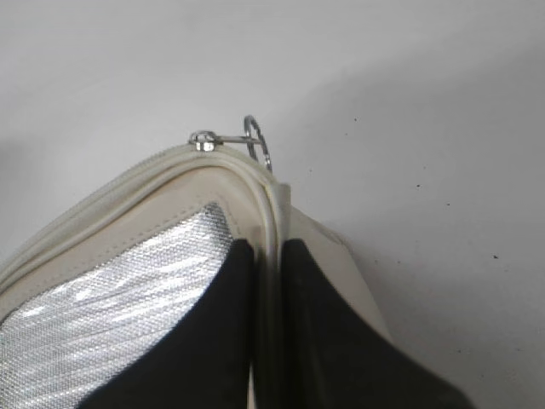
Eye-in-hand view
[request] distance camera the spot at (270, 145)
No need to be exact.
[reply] 30 centimetres
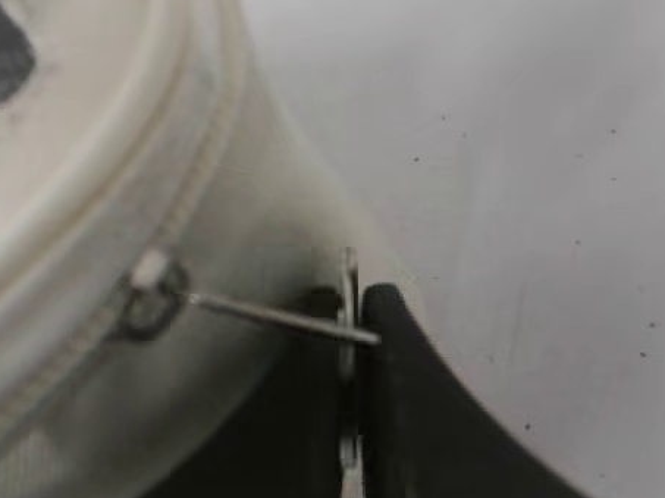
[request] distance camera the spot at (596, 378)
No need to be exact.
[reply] 18 centimetres
